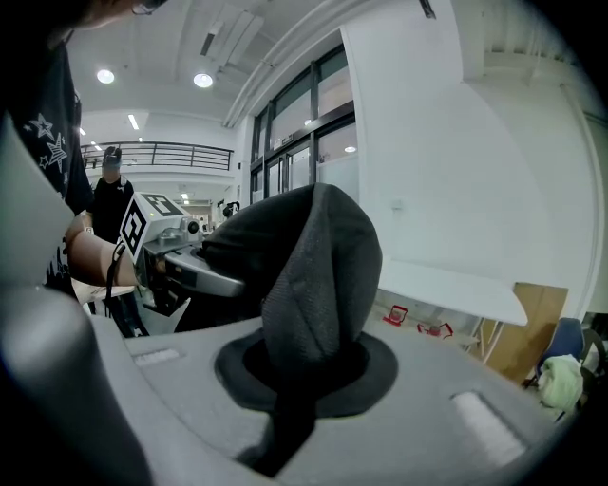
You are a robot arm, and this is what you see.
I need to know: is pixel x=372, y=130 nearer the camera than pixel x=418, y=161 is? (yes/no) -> No.
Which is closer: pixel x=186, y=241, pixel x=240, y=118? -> Pixel x=186, y=241.
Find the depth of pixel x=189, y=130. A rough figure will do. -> 322 centimetres.
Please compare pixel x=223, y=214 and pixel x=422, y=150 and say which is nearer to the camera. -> Pixel x=422, y=150.
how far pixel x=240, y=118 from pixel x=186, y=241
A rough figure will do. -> 570 centimetres.
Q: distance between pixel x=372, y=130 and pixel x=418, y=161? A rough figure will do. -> 58 centimetres.
